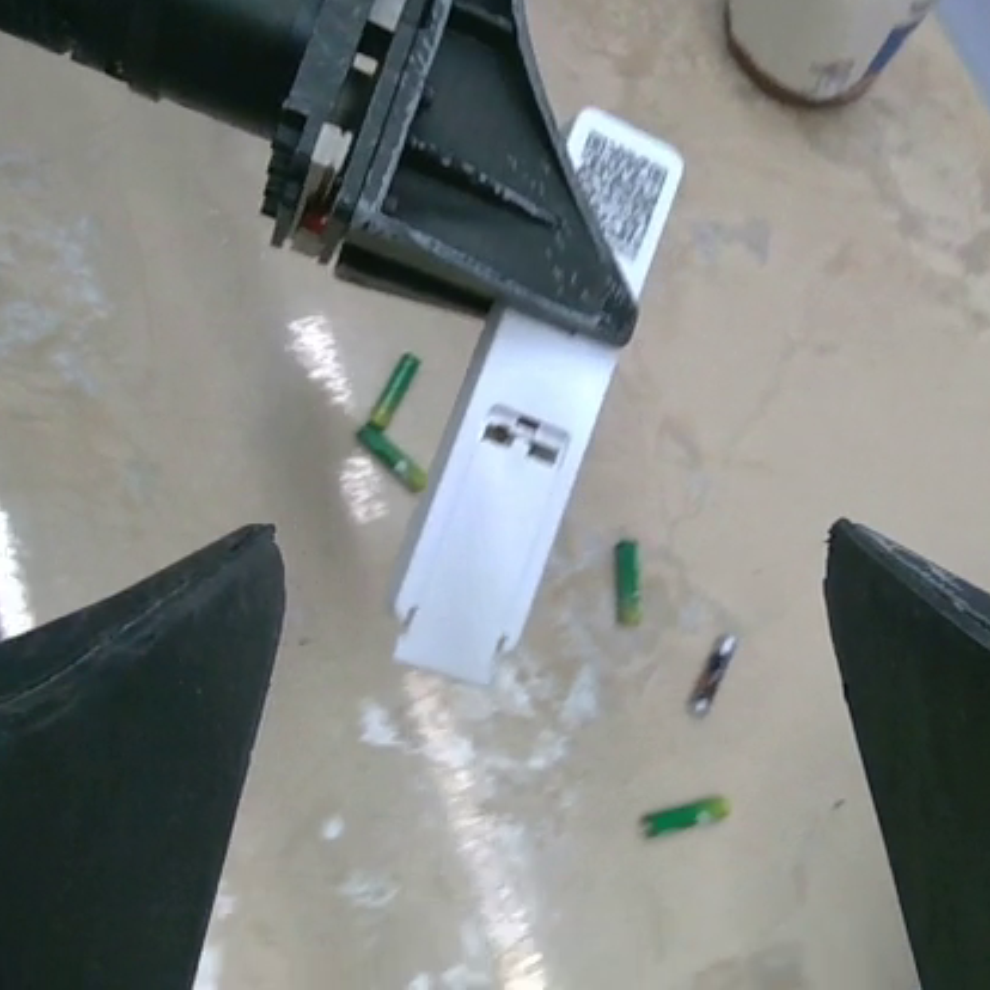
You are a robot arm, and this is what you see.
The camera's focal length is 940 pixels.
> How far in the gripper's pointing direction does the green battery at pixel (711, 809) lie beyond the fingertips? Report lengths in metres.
0.069
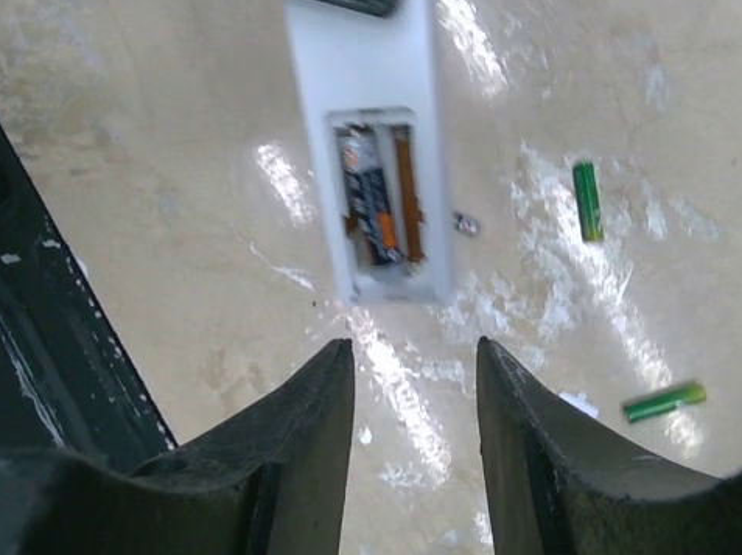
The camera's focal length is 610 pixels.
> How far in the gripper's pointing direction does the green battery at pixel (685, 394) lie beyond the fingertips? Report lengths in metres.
0.081
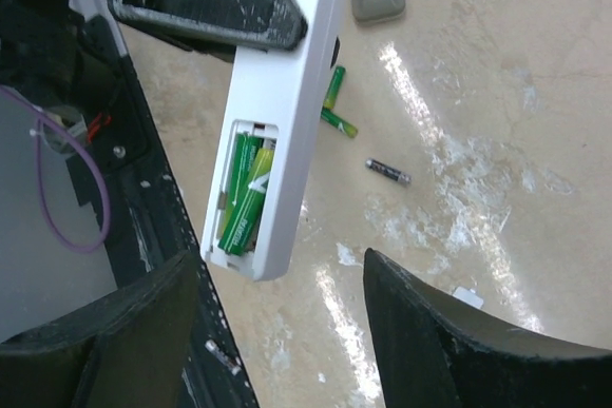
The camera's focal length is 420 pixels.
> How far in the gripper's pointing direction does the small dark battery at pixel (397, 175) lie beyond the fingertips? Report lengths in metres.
0.183
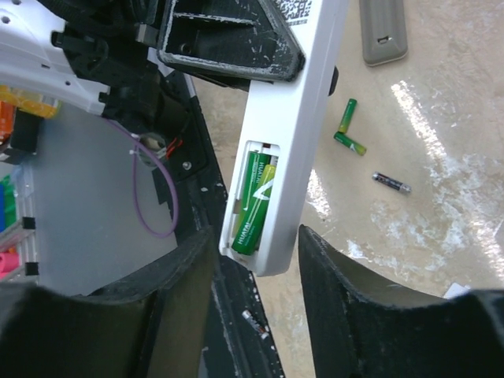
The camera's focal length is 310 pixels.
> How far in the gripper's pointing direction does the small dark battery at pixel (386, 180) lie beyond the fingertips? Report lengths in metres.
0.152
